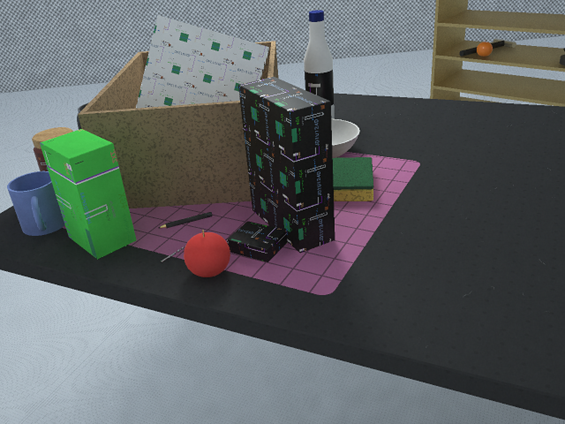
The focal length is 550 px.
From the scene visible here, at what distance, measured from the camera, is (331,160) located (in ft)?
2.394

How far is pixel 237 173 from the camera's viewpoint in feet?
2.922

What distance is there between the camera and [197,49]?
3.179 ft

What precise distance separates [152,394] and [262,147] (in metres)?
0.962

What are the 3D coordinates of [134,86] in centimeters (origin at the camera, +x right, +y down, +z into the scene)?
(-30.2, -25.7, 111.7)

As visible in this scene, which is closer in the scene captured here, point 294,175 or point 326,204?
point 294,175

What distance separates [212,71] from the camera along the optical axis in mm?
976

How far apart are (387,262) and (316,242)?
0.103 metres

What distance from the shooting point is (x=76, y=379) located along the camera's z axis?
5.041 feet

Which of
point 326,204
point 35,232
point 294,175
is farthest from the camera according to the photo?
point 35,232

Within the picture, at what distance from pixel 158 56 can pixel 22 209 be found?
351 mm

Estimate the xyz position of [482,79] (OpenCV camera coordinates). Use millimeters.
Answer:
(948, -627, 2636)

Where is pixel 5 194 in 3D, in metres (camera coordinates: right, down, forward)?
(-1.336, -0.084, 2.625)

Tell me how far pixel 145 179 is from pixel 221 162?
0.426 feet

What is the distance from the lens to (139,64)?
1.158 m

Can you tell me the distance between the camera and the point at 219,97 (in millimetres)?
983

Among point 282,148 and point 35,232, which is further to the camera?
point 35,232

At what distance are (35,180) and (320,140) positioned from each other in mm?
493

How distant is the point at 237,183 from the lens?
0.899 m

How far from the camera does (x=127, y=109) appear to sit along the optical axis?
843mm

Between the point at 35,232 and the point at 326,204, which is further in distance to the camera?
the point at 35,232

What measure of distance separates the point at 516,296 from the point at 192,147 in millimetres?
512

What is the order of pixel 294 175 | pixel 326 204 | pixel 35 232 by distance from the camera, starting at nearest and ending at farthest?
pixel 294 175 < pixel 326 204 < pixel 35 232
